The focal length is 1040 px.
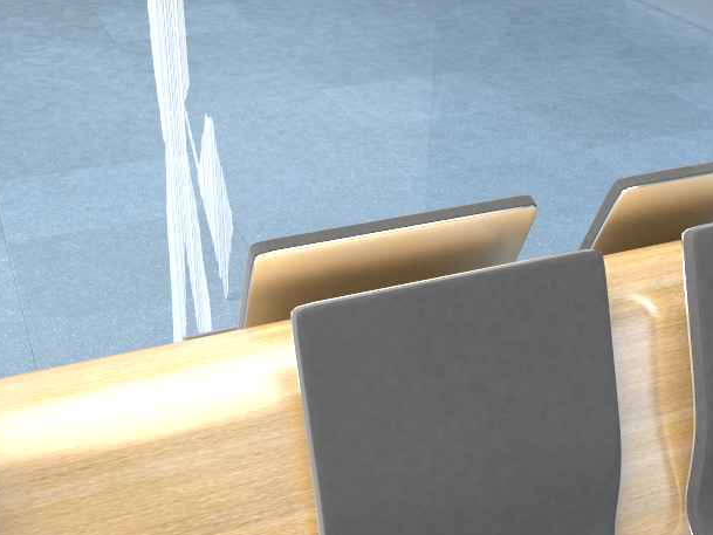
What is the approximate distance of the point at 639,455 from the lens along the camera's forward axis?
1718mm

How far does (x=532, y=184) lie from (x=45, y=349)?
188 cm

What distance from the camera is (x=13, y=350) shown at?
286cm

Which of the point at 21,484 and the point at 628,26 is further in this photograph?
the point at 628,26

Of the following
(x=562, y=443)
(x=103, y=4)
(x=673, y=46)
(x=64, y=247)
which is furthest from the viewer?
(x=103, y=4)

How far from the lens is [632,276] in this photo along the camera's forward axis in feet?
5.62

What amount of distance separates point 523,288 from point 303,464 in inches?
16.1

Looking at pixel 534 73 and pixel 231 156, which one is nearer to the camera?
pixel 231 156

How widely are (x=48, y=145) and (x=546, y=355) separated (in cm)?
300

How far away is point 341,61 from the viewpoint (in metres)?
5.01

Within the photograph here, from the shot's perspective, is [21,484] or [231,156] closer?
[21,484]

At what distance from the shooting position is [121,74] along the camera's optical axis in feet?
15.7

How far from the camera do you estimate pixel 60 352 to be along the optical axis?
112 inches

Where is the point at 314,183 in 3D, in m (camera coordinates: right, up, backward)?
(-0.16, 0.31, -3.82)

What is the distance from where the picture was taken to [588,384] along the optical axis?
1575 millimetres

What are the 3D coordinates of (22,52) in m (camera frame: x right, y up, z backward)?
(-1.63, 1.05, -5.05)

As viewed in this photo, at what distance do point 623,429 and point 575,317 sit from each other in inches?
10.2

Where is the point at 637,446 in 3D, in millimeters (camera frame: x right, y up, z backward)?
(461, -294, -1713)

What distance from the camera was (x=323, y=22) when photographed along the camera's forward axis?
5548 mm

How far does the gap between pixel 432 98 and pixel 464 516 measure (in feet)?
10.7

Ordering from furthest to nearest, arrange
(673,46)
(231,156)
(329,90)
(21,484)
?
(673,46) → (329,90) → (231,156) → (21,484)

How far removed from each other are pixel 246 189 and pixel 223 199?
2.63ft

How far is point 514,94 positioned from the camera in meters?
4.66
